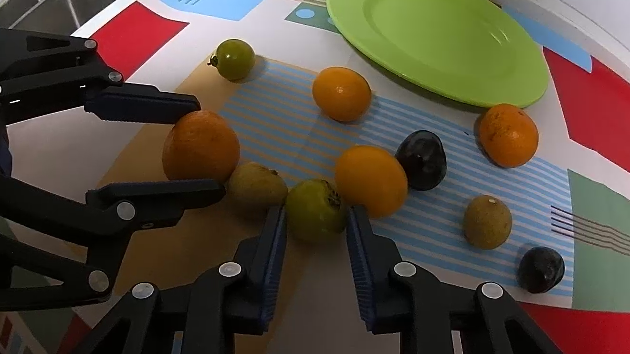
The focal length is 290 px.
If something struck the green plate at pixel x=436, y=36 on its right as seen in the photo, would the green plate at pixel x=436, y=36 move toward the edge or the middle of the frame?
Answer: the middle
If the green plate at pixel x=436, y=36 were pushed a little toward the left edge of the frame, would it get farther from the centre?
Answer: no
